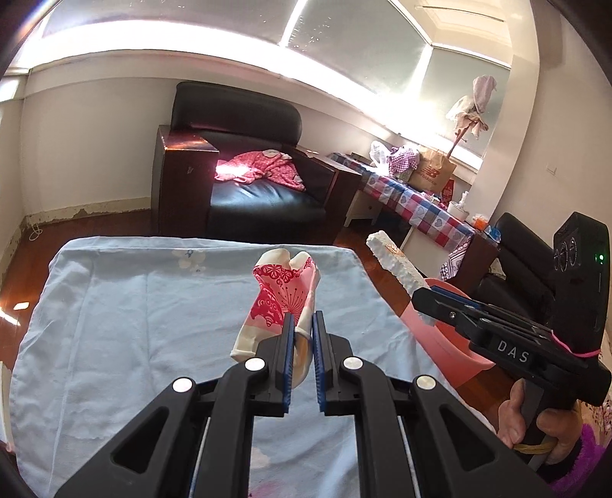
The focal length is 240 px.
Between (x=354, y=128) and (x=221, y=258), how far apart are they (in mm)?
1937

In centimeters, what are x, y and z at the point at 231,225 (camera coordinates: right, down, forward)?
(-26.2, -12.7, 82.8)

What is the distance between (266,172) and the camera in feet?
3.748

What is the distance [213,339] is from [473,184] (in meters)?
2.111

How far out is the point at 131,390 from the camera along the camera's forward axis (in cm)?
14.6

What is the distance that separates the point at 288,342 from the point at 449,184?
2246 mm

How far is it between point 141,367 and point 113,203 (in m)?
1.401

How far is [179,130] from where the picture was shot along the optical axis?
0.889 m

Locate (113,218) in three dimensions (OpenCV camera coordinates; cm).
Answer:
(-112.1, -24.6, 103.6)

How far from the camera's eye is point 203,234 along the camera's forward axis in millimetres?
800

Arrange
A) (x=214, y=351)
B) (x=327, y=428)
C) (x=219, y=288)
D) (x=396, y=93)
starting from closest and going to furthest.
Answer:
1. (x=327, y=428)
2. (x=214, y=351)
3. (x=219, y=288)
4. (x=396, y=93)

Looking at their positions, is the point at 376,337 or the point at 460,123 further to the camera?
the point at 460,123

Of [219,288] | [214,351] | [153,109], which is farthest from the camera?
[153,109]

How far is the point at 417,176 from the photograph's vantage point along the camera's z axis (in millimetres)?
1677

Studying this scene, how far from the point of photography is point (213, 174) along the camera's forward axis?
0.689 m

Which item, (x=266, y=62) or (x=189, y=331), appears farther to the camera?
(x=266, y=62)

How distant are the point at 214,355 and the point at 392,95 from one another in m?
2.445

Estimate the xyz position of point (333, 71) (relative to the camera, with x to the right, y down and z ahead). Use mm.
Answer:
(218, -1381, 1305)

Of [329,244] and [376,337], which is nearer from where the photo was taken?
[376,337]

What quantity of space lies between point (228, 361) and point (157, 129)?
4.293 ft

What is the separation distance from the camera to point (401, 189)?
1.483m

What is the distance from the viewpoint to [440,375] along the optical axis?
0.846 feet

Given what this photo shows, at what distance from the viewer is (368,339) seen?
1.005 feet
